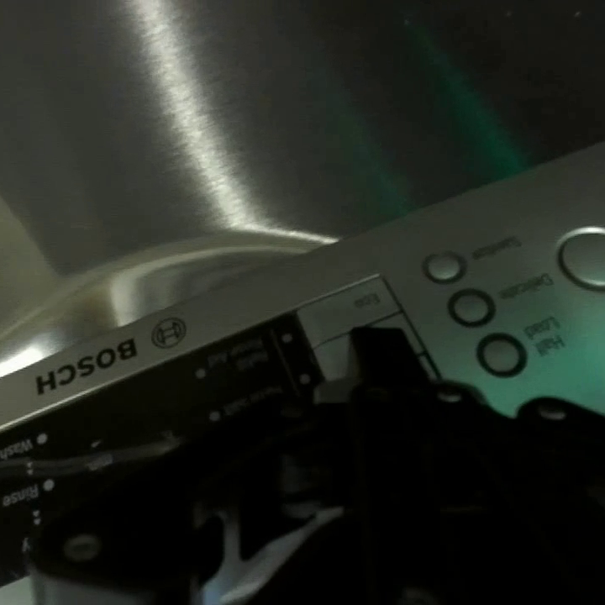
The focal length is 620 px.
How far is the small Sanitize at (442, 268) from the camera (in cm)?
19.2
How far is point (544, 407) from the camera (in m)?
0.121
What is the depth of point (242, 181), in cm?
26.7
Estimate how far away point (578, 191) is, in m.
0.198
